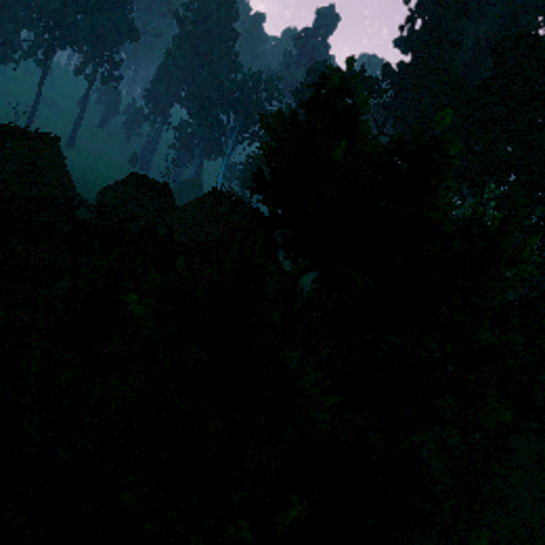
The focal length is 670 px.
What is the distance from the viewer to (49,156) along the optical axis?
6085 cm

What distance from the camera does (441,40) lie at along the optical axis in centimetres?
7390

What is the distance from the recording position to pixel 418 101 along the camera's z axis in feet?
244

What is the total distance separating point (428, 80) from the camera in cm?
7620

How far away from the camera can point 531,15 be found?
7518 cm
